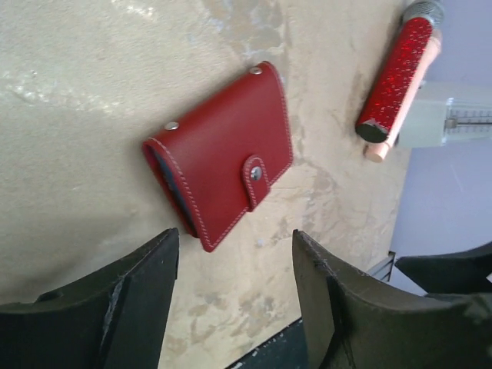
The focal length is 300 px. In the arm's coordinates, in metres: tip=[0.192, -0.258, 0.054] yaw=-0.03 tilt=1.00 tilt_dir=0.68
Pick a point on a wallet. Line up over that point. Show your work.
Wallet: pixel (216, 161)
Where the gripper would land: (198, 223)
Offset right in the picture ~ 0.014 m
Offset up in the picture ~ 0.032 m
Picture right, in the arm's axes = (cos(yaw), sin(yaw)) = (cos(-0.03), sin(-0.03)) = (1.000, -0.030)
Picture up, in the arm's axes = (-sin(yaw), cos(yaw)) = (0.030, 1.000)
Move = offset right * picture right + offset up * picture up = 0.014 * (1.000, -0.030) + 0.032 * (0.030, 1.000) = (0.015, 0.032) m
New position = tip + move = (0.192, -0.258) + (0.015, 0.032) = (0.207, -0.226) m
Distance to move = sqrt(0.015**2 + 0.032**2) = 0.035 m
Lined up before moving (within 0.02 m)? 0.035 >= 0.02, so no
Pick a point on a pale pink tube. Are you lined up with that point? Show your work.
Pale pink tube: pixel (377, 151)
Where the gripper would land: (198, 223)
Offset right in the picture ~ 0.309 m
Offset up in the picture ~ 0.007 m
Picture right, in the arm's axes = (cos(yaw), sin(yaw)) = (cos(-0.03), sin(-0.03)) = (1.000, -0.030)
Picture up, in the arm's axes = (-sin(yaw), cos(yaw)) = (0.030, 1.000)
Move = offset right * picture right + offset up * picture up = 0.309 * (1.000, -0.030) + 0.007 * (0.030, 1.000) = (0.309, -0.002) m
New position = tip + move = (0.192, -0.258) + (0.309, -0.002) = (0.501, -0.260) m
Distance to move = sqrt(0.309**2 + (-0.002)**2) = 0.309 m
Lined up (within 0.02 m)? 0.309 >= 0.02, so no
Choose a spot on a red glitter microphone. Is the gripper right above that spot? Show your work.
Red glitter microphone: pixel (423, 17)
Where the gripper would land: (198, 223)
Offset right in the picture ~ 0.384 m
Offset up in the picture ~ 0.182 m
Picture right, in the arm's axes = (cos(yaw), sin(yaw)) = (cos(-0.03), sin(-0.03)) = (1.000, -0.030)
Picture up, in the arm's axes = (-sin(yaw), cos(yaw)) = (0.030, 1.000)
Move = offset right * picture right + offset up * picture up = 0.384 * (1.000, -0.030) + 0.182 * (0.030, 1.000) = (0.389, 0.170) m
New position = tip + move = (0.192, -0.258) + (0.389, 0.170) = (0.581, -0.088) m
Distance to move = sqrt(0.389**2 + 0.170**2) = 0.425 m
Lined up (within 0.02 m)? 0.425 >= 0.02, so no
